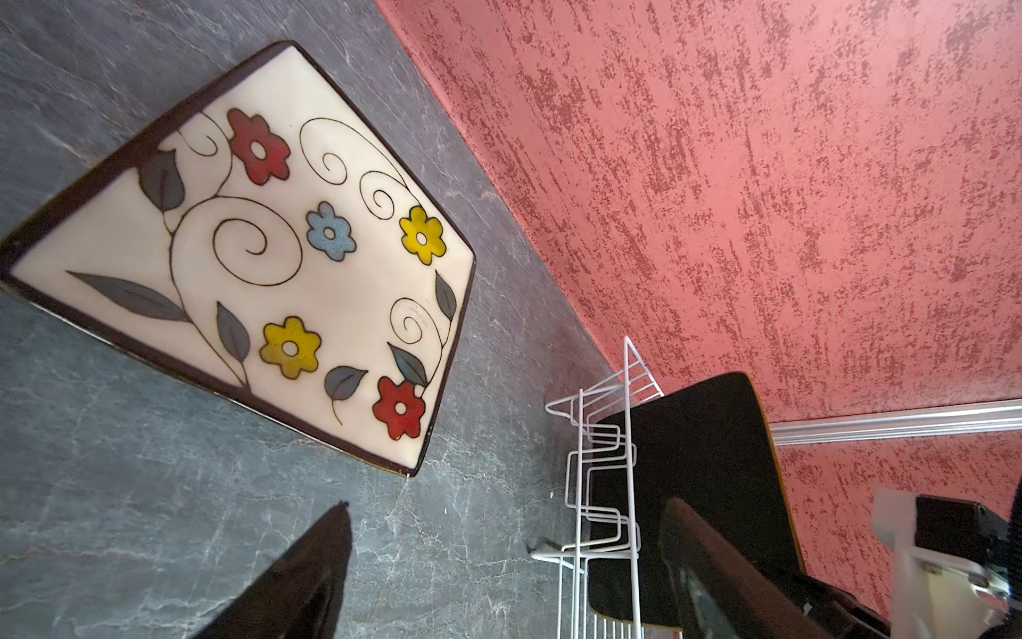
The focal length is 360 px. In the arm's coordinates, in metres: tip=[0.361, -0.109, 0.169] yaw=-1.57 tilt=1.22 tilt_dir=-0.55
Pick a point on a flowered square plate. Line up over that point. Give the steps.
Flowered square plate: at (250, 249)
Where the gripper would land: (234, 520)
Error right in the picture ≈ -0.033 m (measured in the arm's xy plane; from this camera angle, the point appears right of the landing spot)
Error up in the picture ≈ 0.128 m
Picture right, in the arm's axes = (cos(yaw), sin(yaw)) = (cos(-1.57), sin(-1.57)) = (0.001, -1.000)
Picture up, in the arm's axes = (-sin(yaw), cos(yaw)) = (1.000, 0.001)
Move = error right × picture right + error up × picture up = -0.033 × (0.001, -1.000) + 0.128 × (1.000, 0.001) = (0.128, 0.033) m
Target = tip + move = (0.361, -0.109) + (0.128, 0.033) = (0.489, -0.076) m
Length of the move = √(0.128² + 0.033²) = 0.132 m
Lined up already (within 0.02 m)? 0.132 ≥ 0.02, so no
